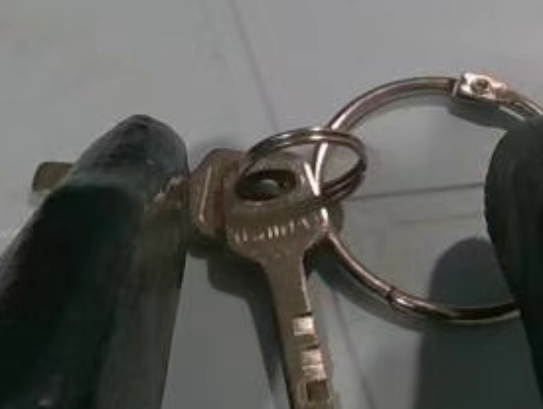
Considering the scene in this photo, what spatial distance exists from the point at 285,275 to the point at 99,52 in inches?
2.22

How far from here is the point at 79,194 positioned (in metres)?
0.077

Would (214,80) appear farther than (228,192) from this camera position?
Yes

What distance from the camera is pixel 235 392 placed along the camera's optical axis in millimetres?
104

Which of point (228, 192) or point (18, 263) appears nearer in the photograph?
point (18, 263)

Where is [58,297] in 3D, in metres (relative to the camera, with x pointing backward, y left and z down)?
(-0.066, 0.017, 0.007)

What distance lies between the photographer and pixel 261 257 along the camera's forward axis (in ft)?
0.344

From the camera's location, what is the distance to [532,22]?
0.446 feet

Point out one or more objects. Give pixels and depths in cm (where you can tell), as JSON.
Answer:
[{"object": "keys", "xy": [287, 236], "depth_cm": 10.5}, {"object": "ring", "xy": [415, 196]}]

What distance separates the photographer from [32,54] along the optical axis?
136 mm

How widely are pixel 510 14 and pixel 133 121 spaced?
71mm

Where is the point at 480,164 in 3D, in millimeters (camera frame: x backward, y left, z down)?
(-122, -32, -6)

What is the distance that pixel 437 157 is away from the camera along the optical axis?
0.122 meters

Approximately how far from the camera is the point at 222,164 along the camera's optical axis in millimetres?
111

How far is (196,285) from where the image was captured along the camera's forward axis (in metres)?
0.112

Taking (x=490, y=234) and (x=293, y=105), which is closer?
(x=490, y=234)

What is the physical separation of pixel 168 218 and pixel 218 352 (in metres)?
0.022
